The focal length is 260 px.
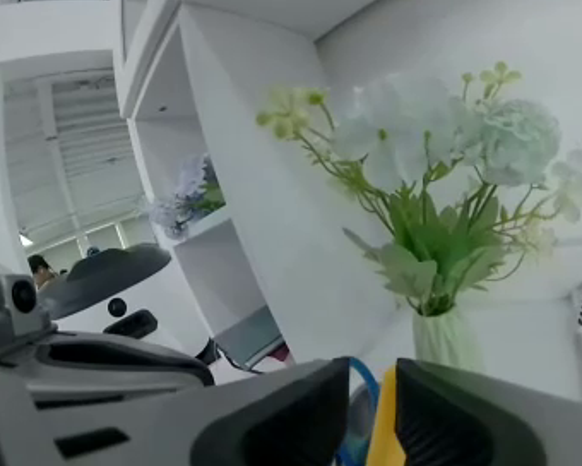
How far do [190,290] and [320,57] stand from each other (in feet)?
1.559

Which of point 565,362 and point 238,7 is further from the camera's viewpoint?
point 238,7

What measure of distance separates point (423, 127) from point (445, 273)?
9.4 centimetres

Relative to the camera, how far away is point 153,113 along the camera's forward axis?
1.509 ft

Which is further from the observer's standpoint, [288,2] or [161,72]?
[161,72]

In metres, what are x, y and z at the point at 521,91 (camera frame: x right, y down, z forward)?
(0.271, -0.184, 0.212)

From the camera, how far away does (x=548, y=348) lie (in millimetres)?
175

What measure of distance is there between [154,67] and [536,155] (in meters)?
0.448

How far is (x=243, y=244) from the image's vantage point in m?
0.283

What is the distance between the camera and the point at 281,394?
7.5 centimetres

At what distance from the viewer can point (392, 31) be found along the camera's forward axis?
1.011ft

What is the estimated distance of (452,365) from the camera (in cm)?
15.0

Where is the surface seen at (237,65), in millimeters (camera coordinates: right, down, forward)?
(-75, -200, 295)

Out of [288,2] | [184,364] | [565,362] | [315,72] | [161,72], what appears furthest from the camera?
[315,72]

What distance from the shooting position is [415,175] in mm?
98

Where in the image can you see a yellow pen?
[380,449]

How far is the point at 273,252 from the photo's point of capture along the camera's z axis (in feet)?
0.974

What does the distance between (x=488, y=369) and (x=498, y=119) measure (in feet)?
0.892
